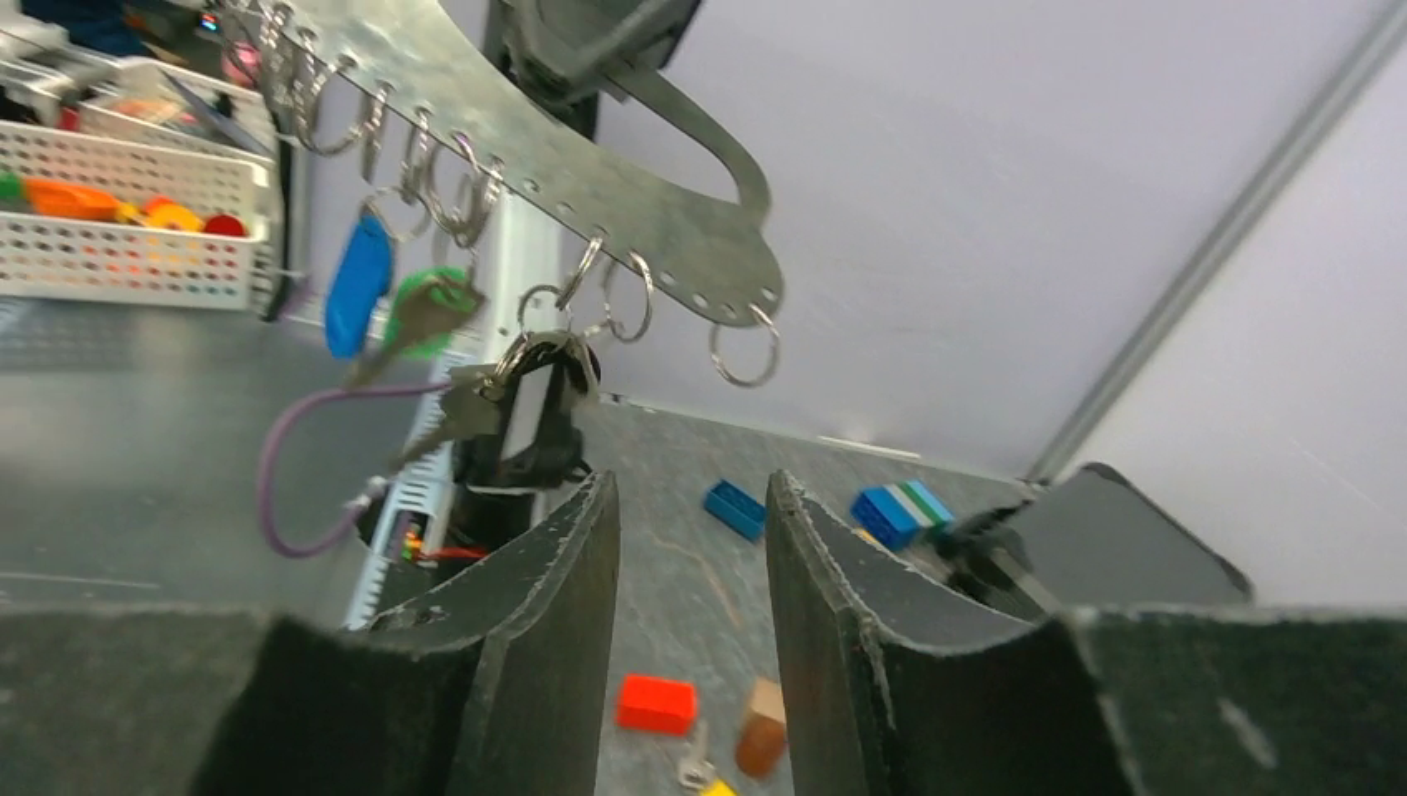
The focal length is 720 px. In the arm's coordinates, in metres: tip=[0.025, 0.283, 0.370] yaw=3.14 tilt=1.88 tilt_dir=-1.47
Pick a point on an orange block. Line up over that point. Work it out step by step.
Orange block: at (657, 708)
Going straight down, the gripper lands: below the image
Error right in the image ≈ 0.083 m
Error up in the image ≈ 0.184 m
Image right, in the arm's axes = (cos(yaw), sin(yaw)) = (cos(3.14), sin(3.14)) = (-1.000, 0.002)
Image up, in the arm's axes = (-sin(yaw), cos(yaw)) = (-0.002, -1.000)
Move = error right × image right + error up × image up = 0.083 × (-1.000, 0.002) + 0.184 × (-0.002, -1.000) = (-0.083, -0.184) m
Goal = tip + move = (0.025, 0.283) + (-0.083, -0.184) = (-0.058, 0.099) m
Distance to move = √((-0.083)² + (-0.184)²) = 0.202 m
Already lined up (within 0.02 m)? 0.202 ≥ 0.02, so no
